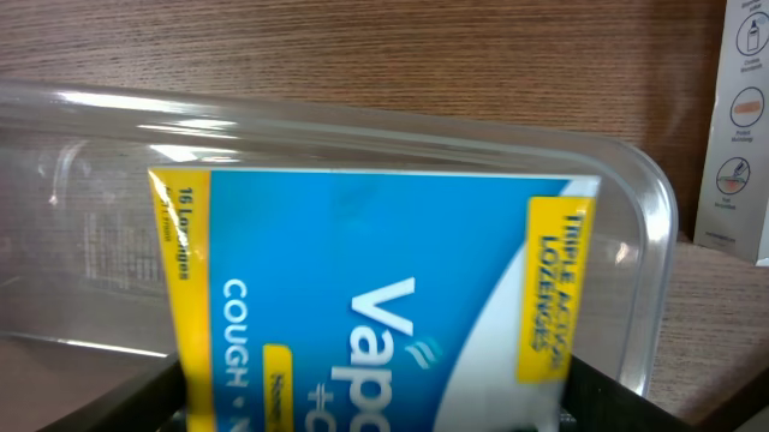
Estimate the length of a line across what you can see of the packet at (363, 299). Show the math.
Physical size ≈ 7.4 cm
Endpoints: (171, 299), (579, 299)
Apparent size = 579 - 171 = 408 px
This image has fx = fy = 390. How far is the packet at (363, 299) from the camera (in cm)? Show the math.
Distance from the camera = focal length * physical size / apparent size = 390 * 7.4 / 408 = 7.1 cm
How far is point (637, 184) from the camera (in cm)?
17.5
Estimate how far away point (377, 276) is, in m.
0.069
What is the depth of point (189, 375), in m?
0.073
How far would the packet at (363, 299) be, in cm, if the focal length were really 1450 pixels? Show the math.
Distance from the camera = focal length * physical size / apparent size = 1450 * 7.4 / 408 = 26.3 cm
